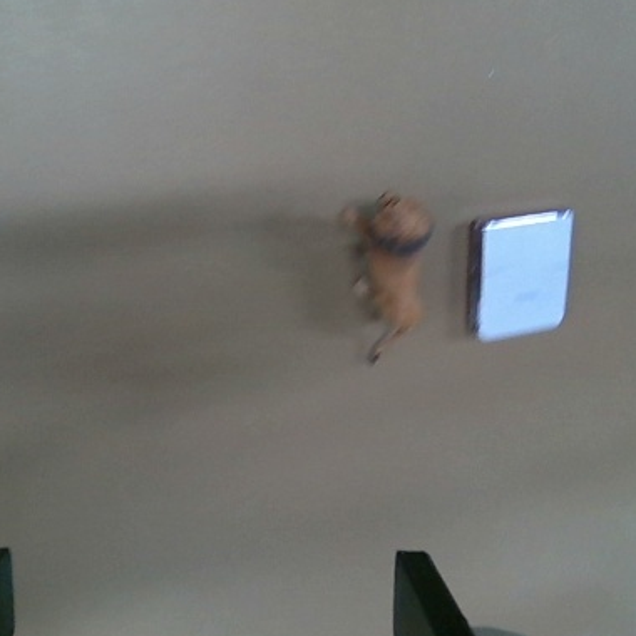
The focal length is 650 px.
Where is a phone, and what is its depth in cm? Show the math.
Location: (521, 273)
Edge pixels: (520, 215), (520, 335)
Size in the image = 335 - 215 = 120 px
Real size: about 9.0 cm
Distance from the camera = focal length * real size / size in the image = 650 * 9.0 / 120 = 48.8 cm
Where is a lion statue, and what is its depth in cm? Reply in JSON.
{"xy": [390, 266], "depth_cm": 40.6}
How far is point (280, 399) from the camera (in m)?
0.463
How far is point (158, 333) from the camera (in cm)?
42.5
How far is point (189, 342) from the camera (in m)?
0.433
